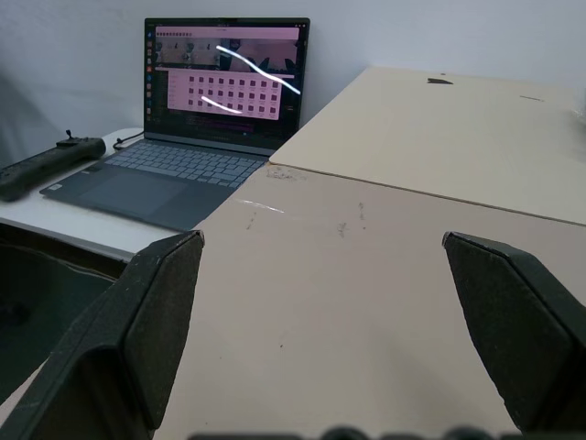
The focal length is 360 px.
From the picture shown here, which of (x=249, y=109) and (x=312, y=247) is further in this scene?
(x=249, y=109)

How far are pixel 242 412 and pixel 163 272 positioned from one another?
0.249ft

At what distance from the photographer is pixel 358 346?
0.491 feet

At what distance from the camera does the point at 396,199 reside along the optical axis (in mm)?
254

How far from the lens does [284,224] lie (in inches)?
8.92

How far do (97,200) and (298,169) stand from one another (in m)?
0.347

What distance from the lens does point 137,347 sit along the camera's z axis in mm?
62

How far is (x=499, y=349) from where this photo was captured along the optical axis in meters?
0.077

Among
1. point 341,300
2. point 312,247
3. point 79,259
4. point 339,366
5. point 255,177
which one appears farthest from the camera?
point 79,259

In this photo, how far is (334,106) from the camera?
1.387 feet

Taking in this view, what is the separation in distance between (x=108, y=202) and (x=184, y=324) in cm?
47.1

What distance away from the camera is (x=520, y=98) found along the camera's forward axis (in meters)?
0.461

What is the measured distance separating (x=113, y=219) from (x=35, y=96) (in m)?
0.624

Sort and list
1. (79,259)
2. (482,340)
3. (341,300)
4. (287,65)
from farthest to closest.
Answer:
(287,65)
(79,259)
(341,300)
(482,340)

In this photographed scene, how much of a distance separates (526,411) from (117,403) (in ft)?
0.250

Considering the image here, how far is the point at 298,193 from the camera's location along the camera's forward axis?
0.260 meters

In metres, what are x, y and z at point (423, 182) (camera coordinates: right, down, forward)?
(0.099, -0.029, 0.274)

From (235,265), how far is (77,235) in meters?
0.340

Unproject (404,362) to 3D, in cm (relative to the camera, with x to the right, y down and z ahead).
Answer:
(4.4, 5.6, 14.2)

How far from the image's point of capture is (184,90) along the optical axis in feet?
2.158

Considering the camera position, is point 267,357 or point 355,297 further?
point 355,297

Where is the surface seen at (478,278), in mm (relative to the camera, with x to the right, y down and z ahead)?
(45, 14, 86)

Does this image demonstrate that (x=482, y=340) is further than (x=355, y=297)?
No
